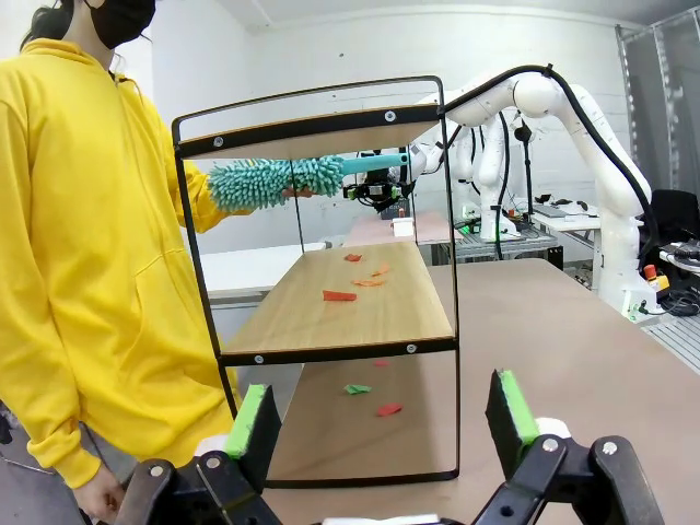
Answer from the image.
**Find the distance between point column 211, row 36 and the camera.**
About 2.38 meters.

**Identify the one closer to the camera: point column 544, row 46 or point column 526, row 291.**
Point column 526, row 291.

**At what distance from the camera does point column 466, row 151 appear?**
About 2.65 meters.

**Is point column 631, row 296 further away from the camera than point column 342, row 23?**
No.

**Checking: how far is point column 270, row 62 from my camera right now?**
About 3.34 meters.

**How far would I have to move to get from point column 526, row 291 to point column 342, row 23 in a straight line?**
About 3.41 meters.

